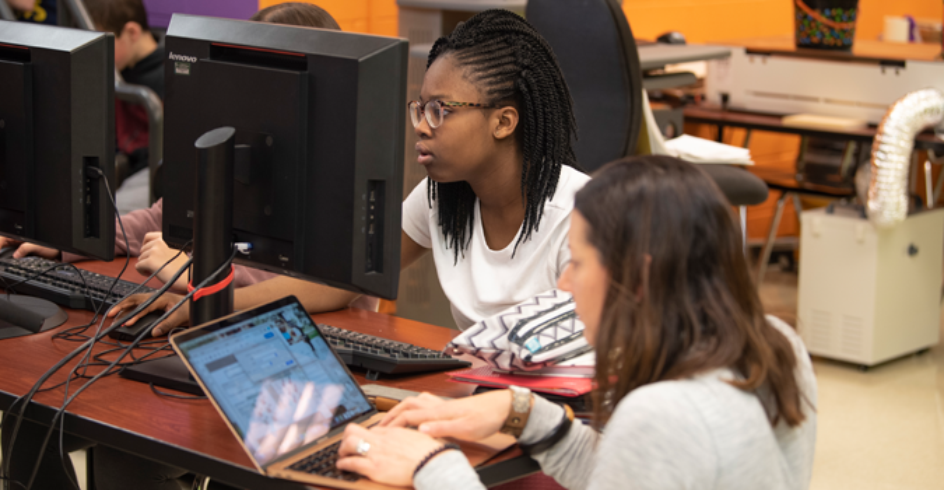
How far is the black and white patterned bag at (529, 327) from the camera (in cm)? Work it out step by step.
Edges: (445, 348), (593, 353)
Real size ≈ 20.2 cm
Size in pixels = √((593 − 445)² + (353 − 348)²) = 148 px
Focal length ≈ 2020 px
Distance from the camera = focal length × real size ÷ size in pixels = 2020 × 20.2 ÷ 148 = 275.7 cm
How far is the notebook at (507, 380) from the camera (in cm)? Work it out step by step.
Edges: (450, 372), (591, 389)
Real size ≈ 19.1 cm
Size in pixels = √((591 − 450)² + (389 − 372)²) = 142 px
Distance from the camera = focal length × real size ÷ size in pixels = 2020 × 19.1 ÷ 142 = 271.7 cm
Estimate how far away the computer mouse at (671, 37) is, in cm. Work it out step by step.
Edges: (656, 39), (685, 40)
Real size ≈ 8.1 cm
Size in pixels = √((685 − 656)² + (40 − 39)²) = 29 px
Distance from the camera = focal length × real size ÷ size in pixels = 2020 × 8.1 ÷ 29 = 564.2 cm
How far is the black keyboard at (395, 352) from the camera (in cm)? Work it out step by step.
Edges: (321, 330), (471, 364)
Real size ≈ 21.6 cm
Size in pixels = √((471 − 321)² + (364 − 330)²) = 154 px
Distance from the camera = focal length × real size ÷ size in pixels = 2020 × 21.6 ÷ 154 = 283.3 cm
